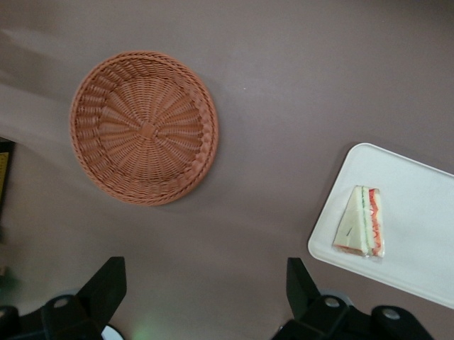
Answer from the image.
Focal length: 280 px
the wedge at <362, 231> offset from fingertips along pointing direction (cm): 32
sideways offset of the wedge at <362, 231> from fingertips (cm; positive means right): +26
